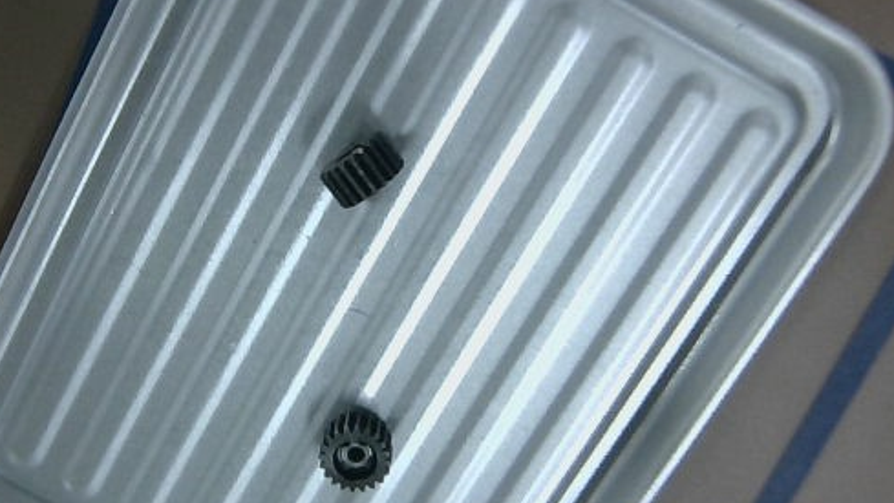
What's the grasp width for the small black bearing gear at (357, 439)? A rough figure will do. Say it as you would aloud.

two centimetres

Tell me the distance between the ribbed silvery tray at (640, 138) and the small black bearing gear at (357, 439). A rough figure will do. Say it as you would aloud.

twelve centimetres

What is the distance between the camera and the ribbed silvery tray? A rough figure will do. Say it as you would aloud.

twenty-three centimetres

